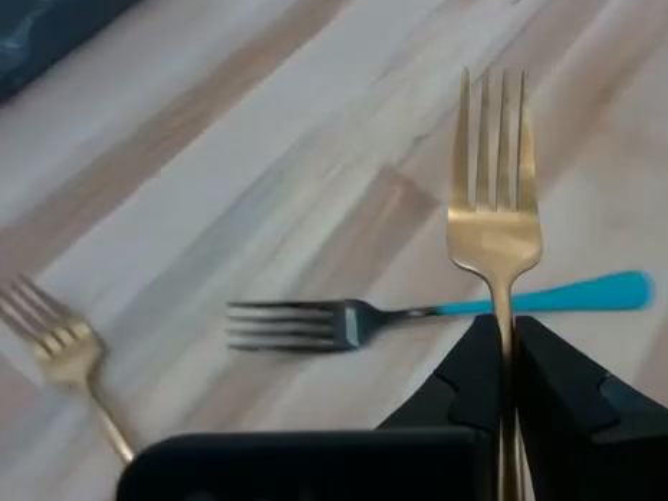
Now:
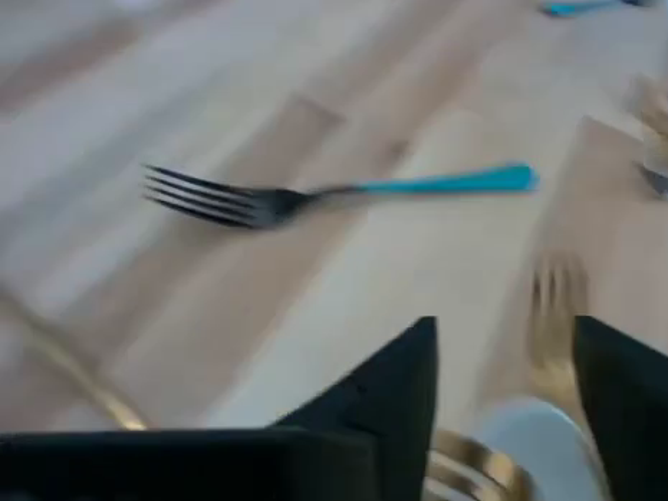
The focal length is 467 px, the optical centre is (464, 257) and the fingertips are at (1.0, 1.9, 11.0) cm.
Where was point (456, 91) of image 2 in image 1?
[576, 148]
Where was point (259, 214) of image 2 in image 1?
[333, 332]
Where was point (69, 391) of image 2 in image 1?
out of view
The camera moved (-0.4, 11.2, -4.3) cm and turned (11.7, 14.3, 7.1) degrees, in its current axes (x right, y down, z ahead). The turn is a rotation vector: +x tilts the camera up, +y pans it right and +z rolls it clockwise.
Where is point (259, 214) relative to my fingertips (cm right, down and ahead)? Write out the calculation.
Same point in image 1: (333, 332)
Lens distortion: small
With the camera's turn undone = (333, 332) rotated by (-11.7, -14.3, -7.1) degrees = (200, 477)
Shift in y = 477 - 214 = 263 px
Pixels from centre = 477 - 257 = 220 px
Depth = (focal length * move down - pixels from centre * move ahead) / shift = (467 * 11.2 - 220 * (-4.3)) / 263 = (5230.4 - (-946)) / 263 = 6176.4 / 263 = 23.5 cm
Right of the camera = (x - centre x) * depth / focal length = (259 - 464) * 23.5 / 467 = -10.3 cm
Down from the camera = (y - centre y) * depth / focal length = (214 - 257) * 23.5 / 467 = -2.2 cm
From the fingertips = (right, down, depth) - fingertips = (-10.3, -2.2, 23.5) - (1.0, 1.9, 11.0) = (-11.3, -4.1, 12.5) cm
Between the fingers? no
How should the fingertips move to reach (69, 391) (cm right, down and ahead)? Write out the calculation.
Same point in image 1: out of view, so can't triangulate
Depth ~ 17.0 cm
Right of the camera ~ -14.6 cm
Down from the camera ~ 5.0 cm
From the fingertips = (right, down, depth) - fingertips = (-14.6, 5.0, 17.0) - (1.0, 1.9, 11.0) = (-15.6, 3.1, 6.0) cm
Between the fingers? no
